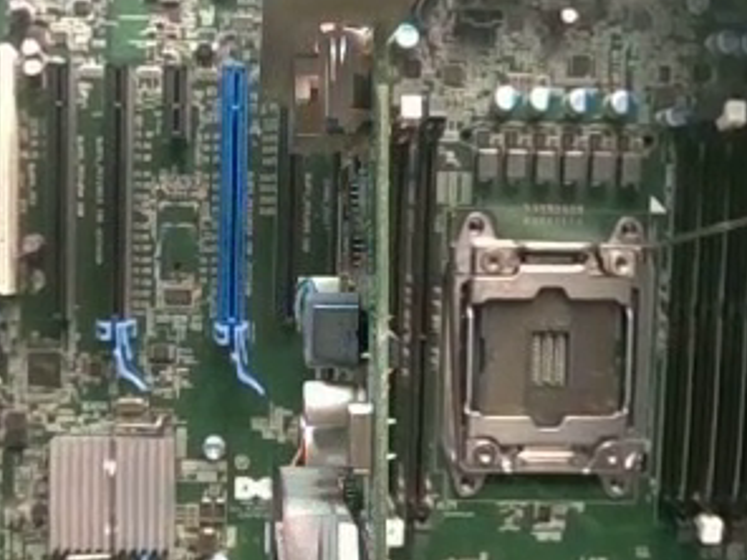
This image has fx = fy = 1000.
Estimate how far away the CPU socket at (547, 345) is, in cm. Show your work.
True span ~ 8.3 cm
Edge pixels: (545, 471), (549, 242)
Span in the image = sqrt((549 - 545)**2 + (471 - 242)**2) = 229 px
Distance = focal length * true span / span in the image = 1000 * 8.3 / 229 = 36.2 cm
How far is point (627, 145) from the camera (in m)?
0.358
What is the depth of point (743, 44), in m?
0.355
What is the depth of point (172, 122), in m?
0.350
